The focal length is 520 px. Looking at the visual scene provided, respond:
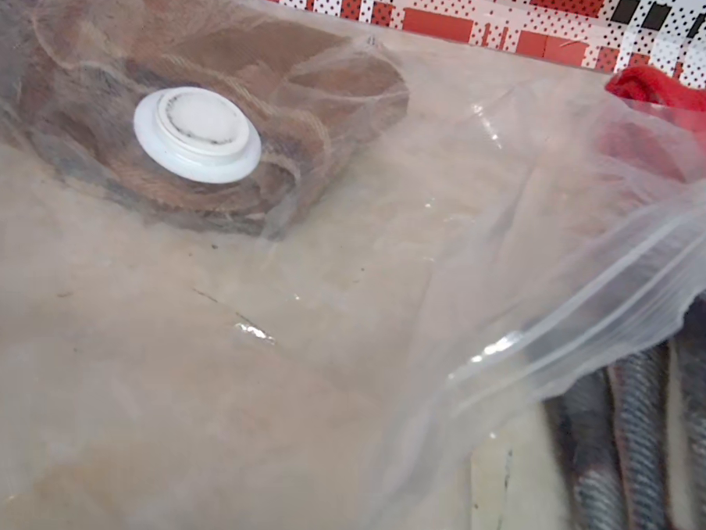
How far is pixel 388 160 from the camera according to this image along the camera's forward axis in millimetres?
322

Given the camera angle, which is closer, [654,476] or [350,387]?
[654,476]

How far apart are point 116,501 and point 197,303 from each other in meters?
0.081

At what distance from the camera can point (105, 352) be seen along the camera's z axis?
200 millimetres

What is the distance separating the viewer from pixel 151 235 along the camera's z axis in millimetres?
245

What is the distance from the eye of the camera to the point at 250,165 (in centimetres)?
25.5

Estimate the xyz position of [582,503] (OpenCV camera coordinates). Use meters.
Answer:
(0.079, 0.078, 0.182)

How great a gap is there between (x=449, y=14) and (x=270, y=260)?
1.249 feet

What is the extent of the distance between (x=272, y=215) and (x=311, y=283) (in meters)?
0.044

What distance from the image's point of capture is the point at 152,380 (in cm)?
19.5

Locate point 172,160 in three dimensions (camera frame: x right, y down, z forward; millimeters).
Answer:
(-82, -44, 239)

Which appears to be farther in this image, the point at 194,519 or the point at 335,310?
the point at 335,310

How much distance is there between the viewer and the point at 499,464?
19.5cm

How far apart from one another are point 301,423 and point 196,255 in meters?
0.092

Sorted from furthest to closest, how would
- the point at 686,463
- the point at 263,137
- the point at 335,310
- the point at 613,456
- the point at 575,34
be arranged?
the point at 575,34 > the point at 263,137 > the point at 335,310 > the point at 613,456 > the point at 686,463

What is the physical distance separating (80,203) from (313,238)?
11.4 cm

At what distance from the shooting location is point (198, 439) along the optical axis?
0.183 meters

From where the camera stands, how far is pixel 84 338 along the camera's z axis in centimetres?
20.2

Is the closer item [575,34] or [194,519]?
[194,519]

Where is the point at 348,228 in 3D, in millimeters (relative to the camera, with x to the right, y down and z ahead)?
(-3, -17, 272)

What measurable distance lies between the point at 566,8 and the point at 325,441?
482 millimetres

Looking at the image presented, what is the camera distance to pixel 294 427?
19.2 cm

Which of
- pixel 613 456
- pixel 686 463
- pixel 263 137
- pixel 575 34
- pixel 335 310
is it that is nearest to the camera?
pixel 686 463
